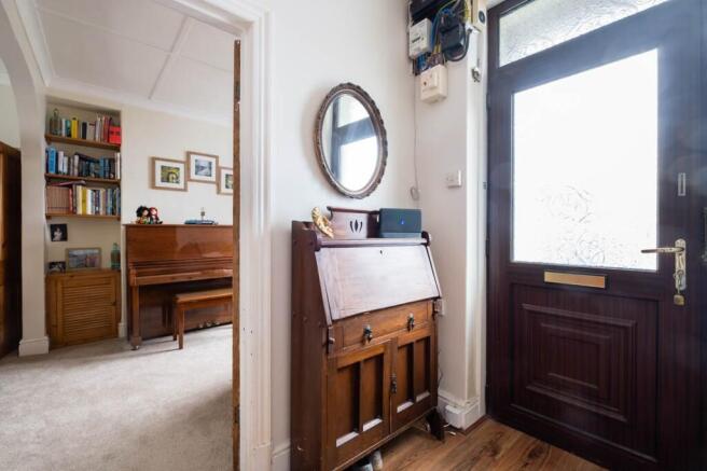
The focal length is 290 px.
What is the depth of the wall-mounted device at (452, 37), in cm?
169.7
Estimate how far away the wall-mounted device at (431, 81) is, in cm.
180.2
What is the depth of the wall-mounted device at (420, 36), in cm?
183.5
